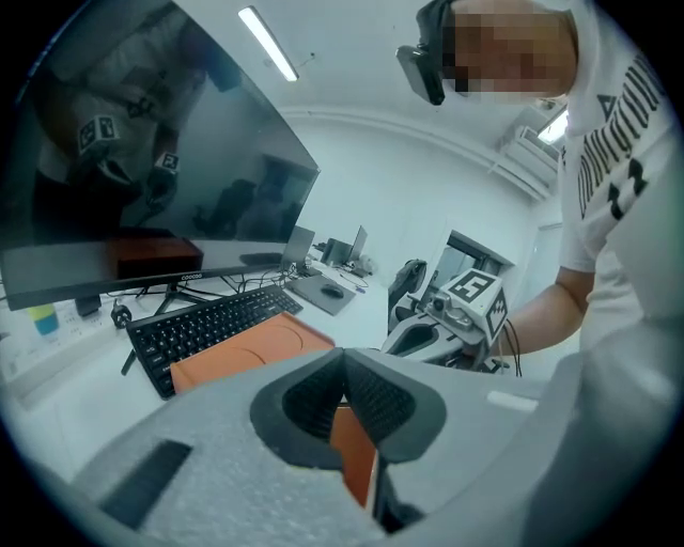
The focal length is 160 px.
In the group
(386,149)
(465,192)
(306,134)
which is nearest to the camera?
(465,192)

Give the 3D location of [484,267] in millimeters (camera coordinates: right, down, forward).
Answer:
(2249, -29, 2068)

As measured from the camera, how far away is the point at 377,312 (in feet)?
2.826

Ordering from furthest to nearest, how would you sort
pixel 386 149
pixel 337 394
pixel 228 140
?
pixel 386 149, pixel 228 140, pixel 337 394

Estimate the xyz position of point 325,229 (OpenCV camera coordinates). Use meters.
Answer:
(-0.260, -0.631, 2.470)

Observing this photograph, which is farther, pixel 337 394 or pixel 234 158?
pixel 234 158

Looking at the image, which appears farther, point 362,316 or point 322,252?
point 322,252

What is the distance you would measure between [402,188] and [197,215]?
2.465 meters

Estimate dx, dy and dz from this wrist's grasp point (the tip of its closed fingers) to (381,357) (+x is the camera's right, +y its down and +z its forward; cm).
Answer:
(1.5, -0.2, -2.4)

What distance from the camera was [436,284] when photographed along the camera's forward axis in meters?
2.394

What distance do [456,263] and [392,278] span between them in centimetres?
116.1

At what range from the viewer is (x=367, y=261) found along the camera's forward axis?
6.767 ft

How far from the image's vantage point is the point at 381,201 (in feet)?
7.279

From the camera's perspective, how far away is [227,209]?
264 mm

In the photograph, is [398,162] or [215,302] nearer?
[215,302]

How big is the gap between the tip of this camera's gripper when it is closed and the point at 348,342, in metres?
0.416

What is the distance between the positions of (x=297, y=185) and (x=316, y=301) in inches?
16.73

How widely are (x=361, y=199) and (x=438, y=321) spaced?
7.781ft

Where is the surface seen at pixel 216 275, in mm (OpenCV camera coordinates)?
(-281, 13, 309)

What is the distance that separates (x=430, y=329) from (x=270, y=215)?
1.412ft

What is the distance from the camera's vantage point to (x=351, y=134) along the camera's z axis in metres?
2.245

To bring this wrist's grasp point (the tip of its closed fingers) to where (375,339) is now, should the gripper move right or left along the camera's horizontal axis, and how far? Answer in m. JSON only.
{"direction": "right", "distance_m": 0.118}

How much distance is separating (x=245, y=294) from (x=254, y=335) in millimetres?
206

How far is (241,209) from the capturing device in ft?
0.971

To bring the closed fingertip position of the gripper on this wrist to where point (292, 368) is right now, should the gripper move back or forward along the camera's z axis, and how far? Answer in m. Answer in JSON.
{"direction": "back", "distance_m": 0.033}

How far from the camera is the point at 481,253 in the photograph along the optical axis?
208.4 centimetres

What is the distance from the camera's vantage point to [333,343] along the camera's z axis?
1.039 feet
